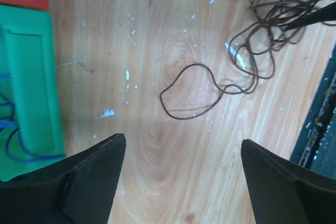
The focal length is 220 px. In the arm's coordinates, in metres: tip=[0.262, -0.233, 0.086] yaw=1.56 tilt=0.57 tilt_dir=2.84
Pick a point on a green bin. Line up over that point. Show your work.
Green bin: pixel (32, 67)
Spot straight below the gripper: (170, 108)
Gap right in the picture ≈ -0.100 m
Gap up in the picture ≈ 0.047 m
Picture right, in the arm's axes = (cos(yaw), sin(yaw)) = (cos(1.56), sin(1.56)) = (0.011, 1.000)
Picture up, in the arm's axes = (-sin(yaw), cos(yaw)) = (-1.000, 0.011)
Move = gap right × picture right + gap up × picture up = -0.100 × (0.011, 1.000) + 0.047 × (-1.000, 0.011) = (-0.048, -0.099) m
New position = tip + move = (0.262, -0.233) + (-0.048, -0.099) = (0.214, -0.332) m
Distance to move = √((-0.048)² + (-0.099)²) = 0.110 m
Lined up before moving (within 0.02 m)? 0.110 ≥ 0.02, so no
